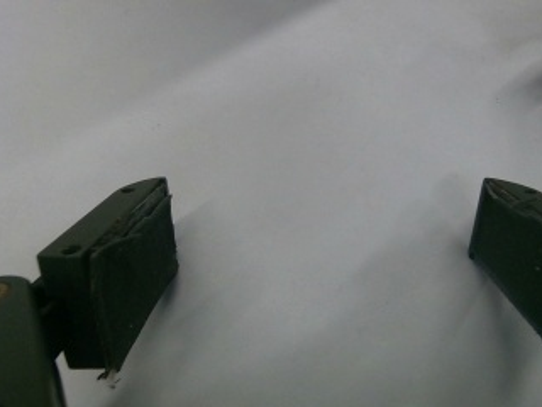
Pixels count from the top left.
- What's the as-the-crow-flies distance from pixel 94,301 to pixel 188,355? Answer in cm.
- ~3.7 centimeters
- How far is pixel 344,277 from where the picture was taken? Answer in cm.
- ~9.8 centimeters
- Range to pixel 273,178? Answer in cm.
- ~11.2 centimeters
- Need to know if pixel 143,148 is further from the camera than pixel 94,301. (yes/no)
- yes
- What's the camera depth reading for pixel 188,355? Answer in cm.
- ~9.2 centimeters
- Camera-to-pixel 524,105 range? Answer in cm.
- ~11.8 centimeters
